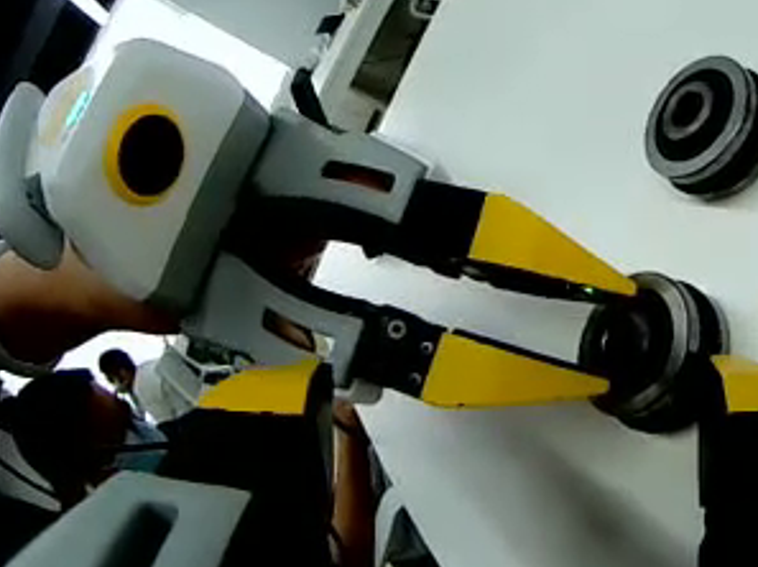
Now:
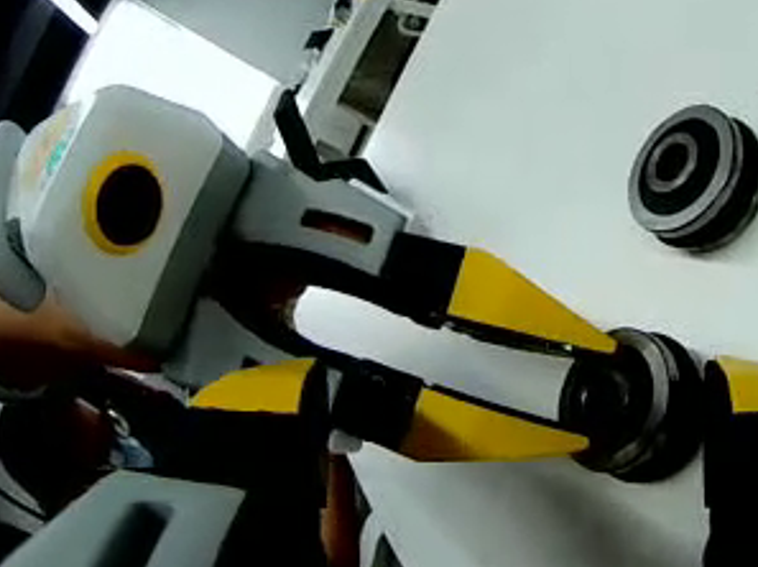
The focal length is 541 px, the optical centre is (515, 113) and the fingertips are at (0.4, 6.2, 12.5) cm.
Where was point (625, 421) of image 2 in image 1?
[645, 365]
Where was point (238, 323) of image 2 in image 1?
[258, 275]
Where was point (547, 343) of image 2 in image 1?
[568, 286]
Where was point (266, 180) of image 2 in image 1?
[287, 134]
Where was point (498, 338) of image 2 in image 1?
[519, 283]
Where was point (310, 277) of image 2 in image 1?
[330, 232]
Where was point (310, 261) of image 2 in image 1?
[331, 212]
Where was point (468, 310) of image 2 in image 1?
[489, 254]
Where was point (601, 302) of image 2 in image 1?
[620, 246]
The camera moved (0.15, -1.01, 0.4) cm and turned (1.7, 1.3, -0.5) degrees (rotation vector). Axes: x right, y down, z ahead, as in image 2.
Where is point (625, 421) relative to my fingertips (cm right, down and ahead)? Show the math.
In image 1: (645, 365)
Lens distortion: too large to triangulate
Depth ≈ 11.7 cm
Right of the camera ≈ 2.7 cm
Down from the camera ≈ 7.6 cm
Offset = (right, down, depth) - fingertips = (2.7, 7.6, 11.7) - (0.4, 6.2, 12.5) = (2.3, 1.4, -0.8) cm
Between the fingers? maybe
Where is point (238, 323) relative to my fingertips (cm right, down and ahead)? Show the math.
In image 1: (258, 275)
Lens distortion: too large to triangulate
Depth ≈ 13.2 cm
Right of the camera ≈ -7.9 cm
Down from the camera ≈ 6.0 cm
Offset = (right, down, depth) - fingertips = (-7.9, 6.0, 13.2) - (0.4, 6.2, 12.5) = (-8.3, -0.2, 0.7) cm
Between the fingers? no
